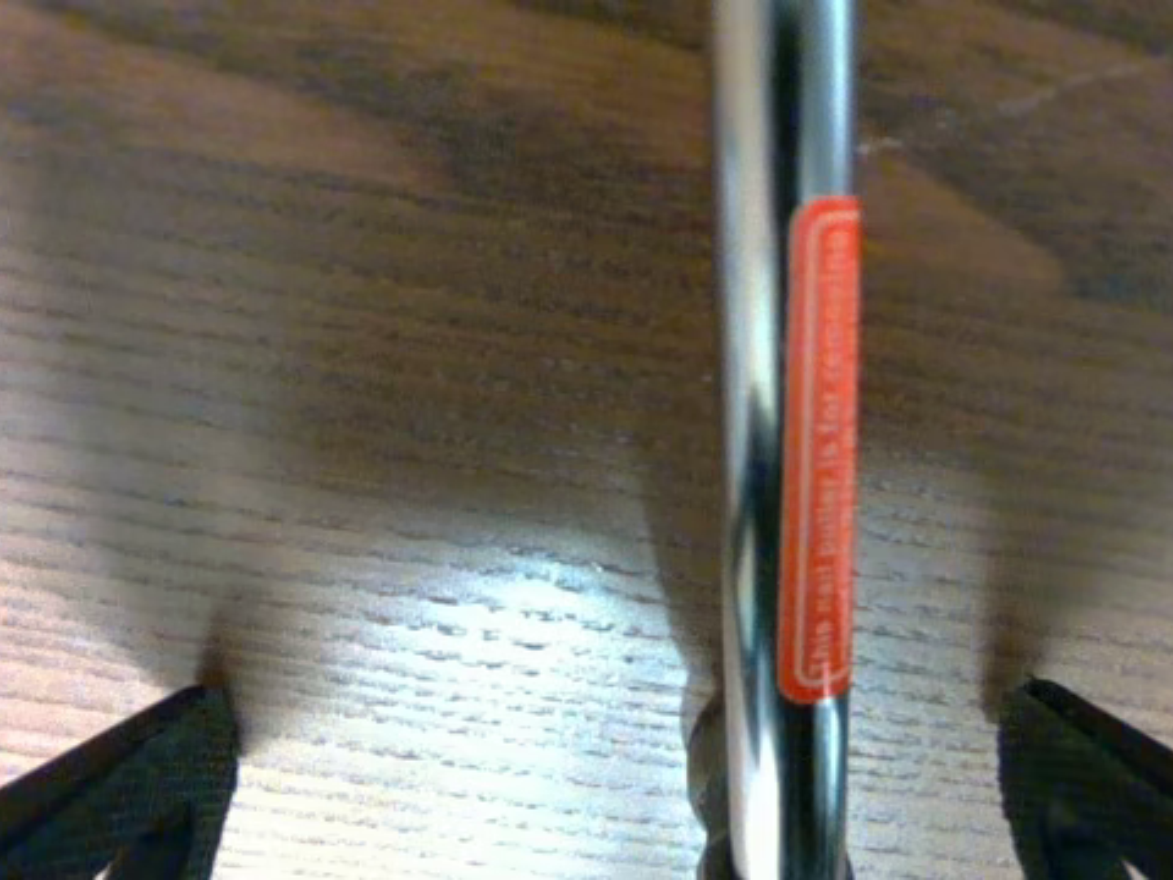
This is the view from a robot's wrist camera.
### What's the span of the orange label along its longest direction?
Estimated 4 centimeters.

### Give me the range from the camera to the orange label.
I'd say 6 centimeters.

